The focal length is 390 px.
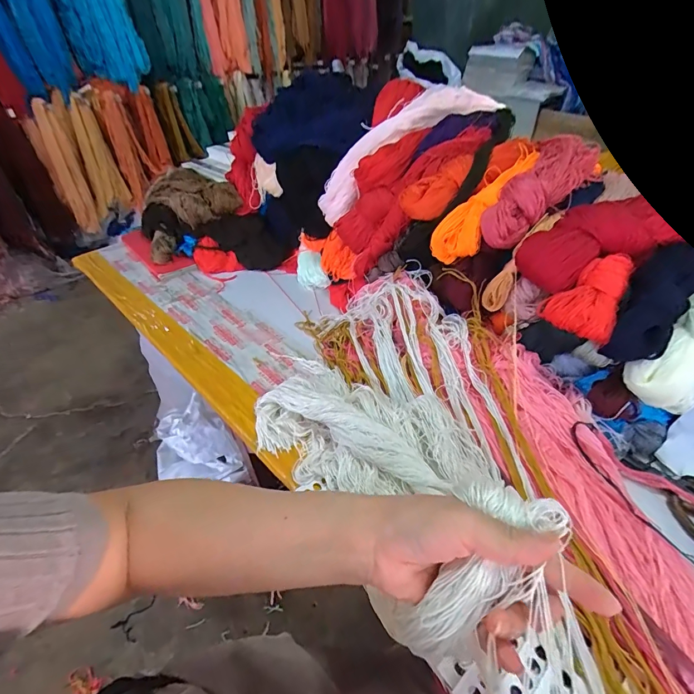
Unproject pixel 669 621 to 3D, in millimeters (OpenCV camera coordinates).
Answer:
(260, 222, 312)

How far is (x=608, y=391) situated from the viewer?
497 mm

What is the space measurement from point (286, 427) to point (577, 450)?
0.376 m

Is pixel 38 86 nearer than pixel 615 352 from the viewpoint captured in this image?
No

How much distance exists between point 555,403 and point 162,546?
47.9 centimetres

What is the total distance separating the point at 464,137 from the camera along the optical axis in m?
0.673

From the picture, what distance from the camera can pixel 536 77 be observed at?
214.9cm

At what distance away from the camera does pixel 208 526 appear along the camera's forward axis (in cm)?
29.1

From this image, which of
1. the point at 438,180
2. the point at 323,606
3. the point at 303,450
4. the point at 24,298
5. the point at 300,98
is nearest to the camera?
the point at 303,450

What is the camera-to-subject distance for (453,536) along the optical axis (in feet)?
0.763

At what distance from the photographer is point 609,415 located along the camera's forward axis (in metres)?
0.481

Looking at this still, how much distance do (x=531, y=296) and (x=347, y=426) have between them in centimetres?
33.1

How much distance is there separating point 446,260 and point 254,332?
37.3 cm

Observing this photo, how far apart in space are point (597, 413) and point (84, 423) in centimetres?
154.6

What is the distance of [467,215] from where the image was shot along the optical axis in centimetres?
57.5

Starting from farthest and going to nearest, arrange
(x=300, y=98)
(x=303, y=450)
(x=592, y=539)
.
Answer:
(x=300, y=98), (x=303, y=450), (x=592, y=539)

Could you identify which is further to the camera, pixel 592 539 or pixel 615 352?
pixel 615 352

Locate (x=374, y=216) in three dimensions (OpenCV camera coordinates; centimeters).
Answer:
(5.1, -24.3, 72.0)

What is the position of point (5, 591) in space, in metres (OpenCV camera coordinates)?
(-0.188, 0.135, 0.213)

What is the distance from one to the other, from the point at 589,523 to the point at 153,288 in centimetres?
89.4

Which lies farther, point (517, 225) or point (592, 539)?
point (517, 225)

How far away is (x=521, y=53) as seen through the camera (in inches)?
81.09

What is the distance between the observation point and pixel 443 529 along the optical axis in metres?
0.234
